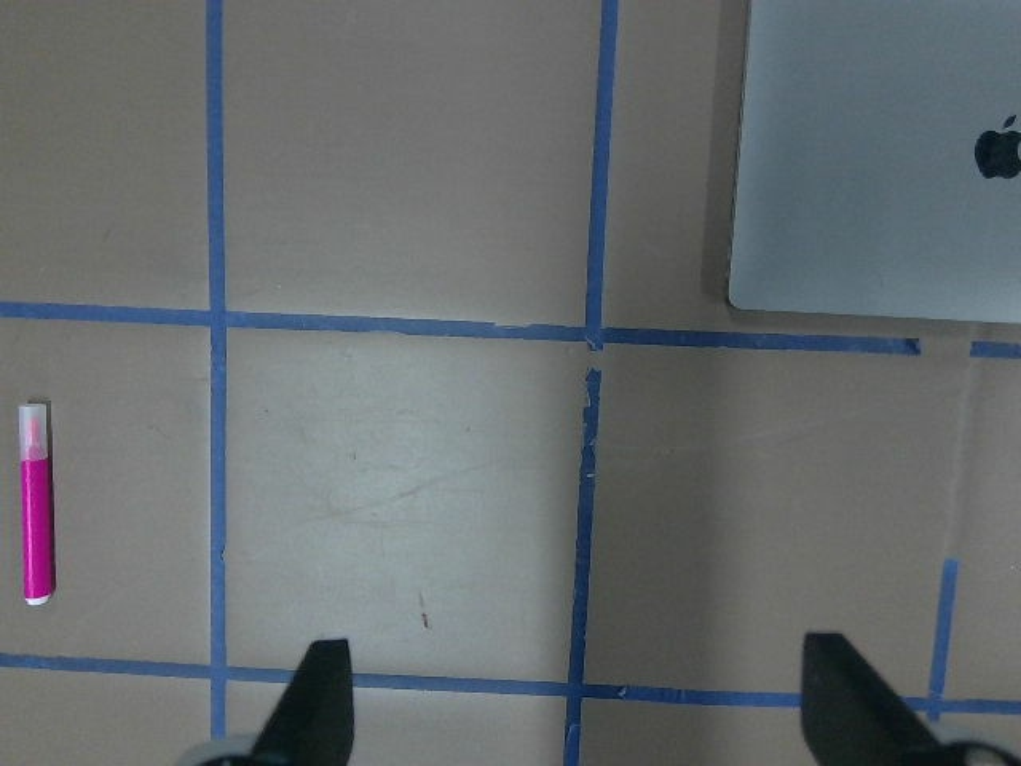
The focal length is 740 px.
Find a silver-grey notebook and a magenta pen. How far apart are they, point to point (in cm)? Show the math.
Silver-grey notebook: pixel (878, 161), depth ≈ 44.6 cm
Magenta pen: pixel (37, 501), depth ≈ 48.1 cm
Offset in the image plane ≈ 57.1 cm
Depth offset = 48.1 − 44.6 = 3.5 cm
Straight-line distance = √(offset in the image plane² + depth offset²) = √(57.1² + 3.5²) = 57.2 cm
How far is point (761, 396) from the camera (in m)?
0.47
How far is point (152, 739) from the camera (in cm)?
51.0
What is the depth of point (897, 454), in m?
0.47
